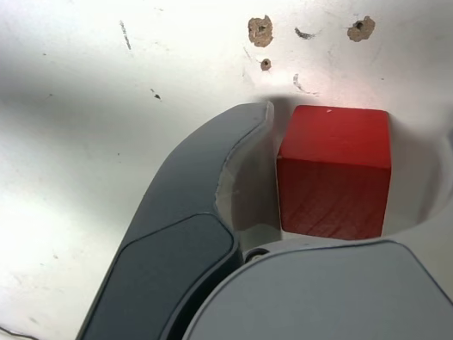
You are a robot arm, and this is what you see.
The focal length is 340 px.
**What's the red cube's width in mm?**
approximately 39 mm

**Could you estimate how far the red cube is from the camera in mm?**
approximately 118 mm

